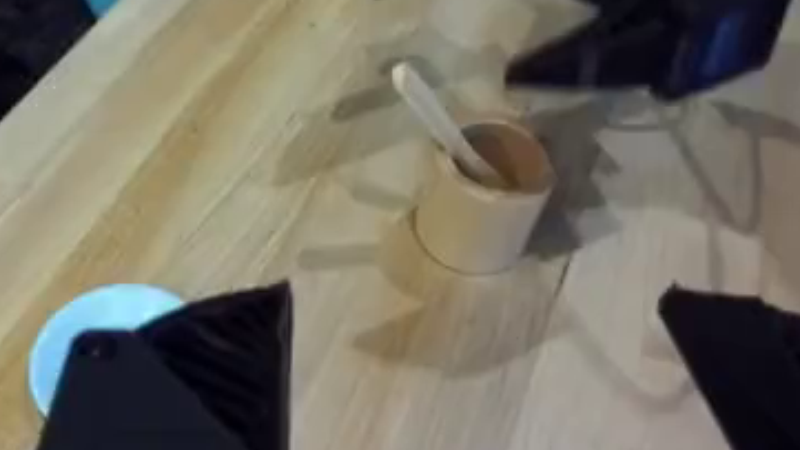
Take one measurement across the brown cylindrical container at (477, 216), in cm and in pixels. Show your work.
True size ≈ 7.6 cm
Edges: (451, 266), (515, 125)
Size in pixels = √((515 − 451)² + (266 − 125)²) = 155 px
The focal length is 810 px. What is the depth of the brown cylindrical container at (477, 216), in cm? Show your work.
Distance from the camera = focal length × true size ÷ size in pixels = 810 × 7.6 ÷ 155 = 39.7 cm
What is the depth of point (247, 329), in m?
0.154
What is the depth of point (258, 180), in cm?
44.2
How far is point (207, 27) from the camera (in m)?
0.517
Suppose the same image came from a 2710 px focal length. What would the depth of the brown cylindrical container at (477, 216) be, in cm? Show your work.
Distance from the camera = focal length × true size ÷ size in pixels = 2710 × 7.6 ÷ 155 = 132.9 cm
